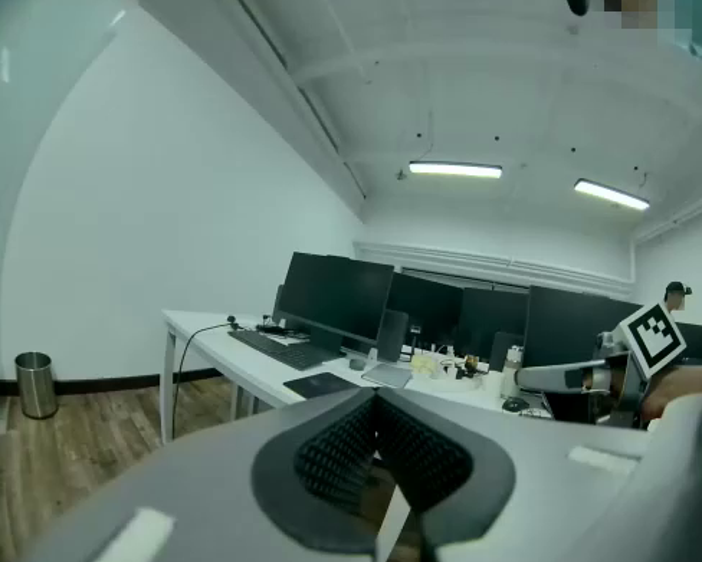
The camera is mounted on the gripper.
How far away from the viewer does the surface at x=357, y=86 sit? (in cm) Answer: 225.5 centimetres
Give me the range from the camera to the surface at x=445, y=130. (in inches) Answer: 98.0 inches
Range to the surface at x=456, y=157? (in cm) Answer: 265.9 centimetres
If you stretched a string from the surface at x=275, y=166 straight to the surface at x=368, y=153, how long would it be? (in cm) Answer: 174.4 centimetres
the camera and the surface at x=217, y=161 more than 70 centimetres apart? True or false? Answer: True
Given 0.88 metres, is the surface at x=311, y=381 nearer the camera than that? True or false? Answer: True
